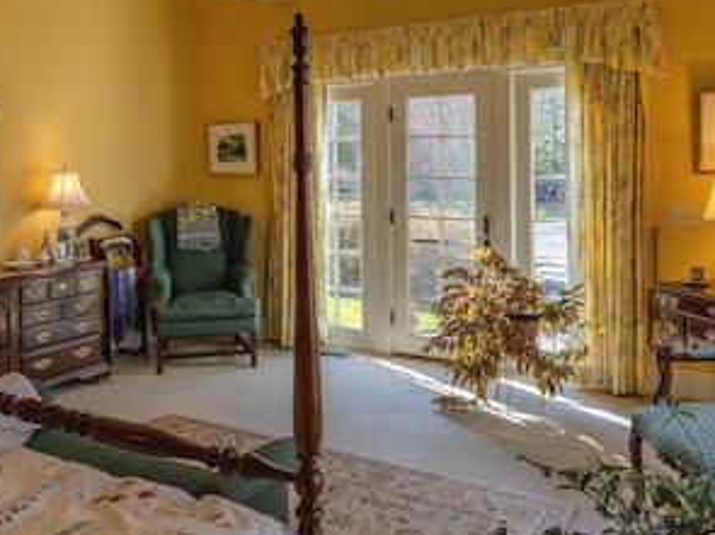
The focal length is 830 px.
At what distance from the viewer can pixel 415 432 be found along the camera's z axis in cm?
451

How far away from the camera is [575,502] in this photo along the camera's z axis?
3.54 metres

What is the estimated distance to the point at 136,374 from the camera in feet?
18.9

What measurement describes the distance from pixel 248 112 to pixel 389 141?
1276 millimetres

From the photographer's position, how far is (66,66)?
5810mm

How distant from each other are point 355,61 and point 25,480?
15.3ft

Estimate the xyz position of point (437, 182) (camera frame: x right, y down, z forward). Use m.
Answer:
(0.56, -0.60, 6.08)

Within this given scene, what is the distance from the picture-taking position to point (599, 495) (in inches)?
62.0

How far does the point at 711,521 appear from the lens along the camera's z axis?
1.36 meters

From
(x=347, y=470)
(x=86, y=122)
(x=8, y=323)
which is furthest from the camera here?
(x=86, y=122)

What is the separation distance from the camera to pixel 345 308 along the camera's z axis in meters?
6.59

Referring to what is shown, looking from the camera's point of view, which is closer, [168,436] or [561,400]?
[168,436]

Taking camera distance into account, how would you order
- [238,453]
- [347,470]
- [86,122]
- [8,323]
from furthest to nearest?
[86,122]
[8,323]
[347,470]
[238,453]

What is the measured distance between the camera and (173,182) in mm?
6837

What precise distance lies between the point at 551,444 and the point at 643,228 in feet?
5.35

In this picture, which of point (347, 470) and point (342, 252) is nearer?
point (347, 470)

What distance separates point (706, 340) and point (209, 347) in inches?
143

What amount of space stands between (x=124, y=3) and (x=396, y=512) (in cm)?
460

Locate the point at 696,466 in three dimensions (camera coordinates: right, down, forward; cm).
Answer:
(118, 70, 297)

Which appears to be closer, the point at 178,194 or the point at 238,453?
the point at 238,453

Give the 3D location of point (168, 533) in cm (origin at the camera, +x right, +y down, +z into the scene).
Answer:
(-38, 53, 160)

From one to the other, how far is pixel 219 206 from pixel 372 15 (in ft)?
6.19

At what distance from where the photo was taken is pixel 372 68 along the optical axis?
19.8 feet
